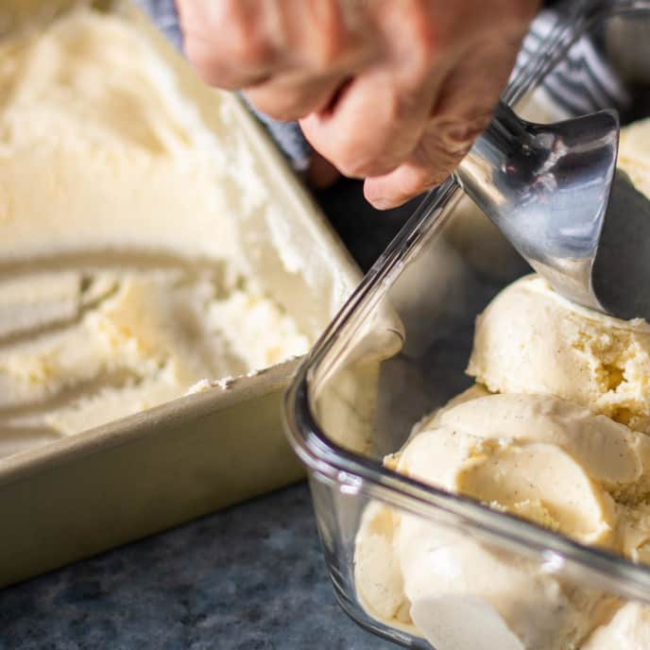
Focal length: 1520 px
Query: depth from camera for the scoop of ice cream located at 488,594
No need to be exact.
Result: about 42 centimeters
